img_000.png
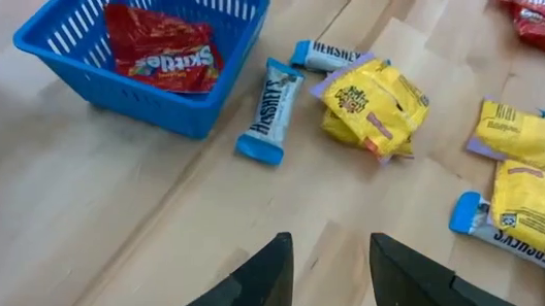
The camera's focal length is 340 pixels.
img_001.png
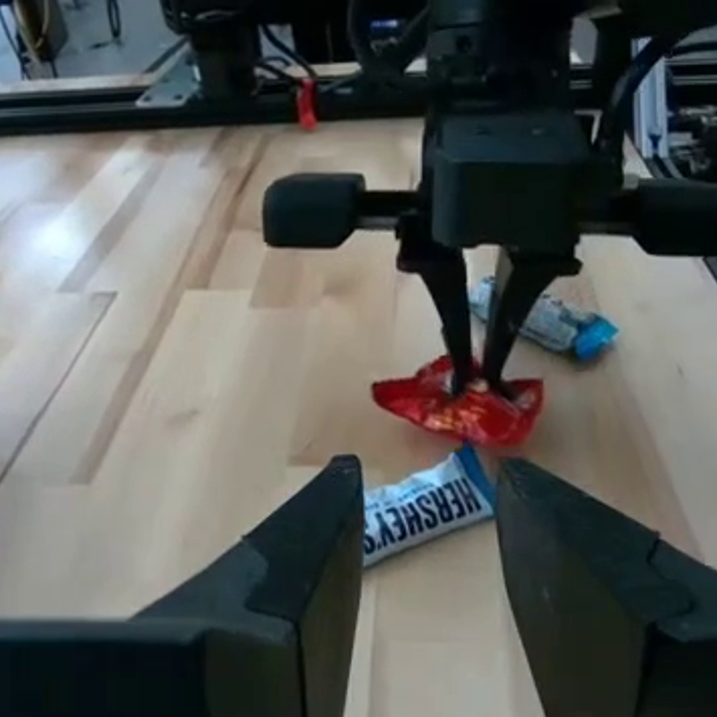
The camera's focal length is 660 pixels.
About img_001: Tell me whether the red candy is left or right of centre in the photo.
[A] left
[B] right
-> [B] right
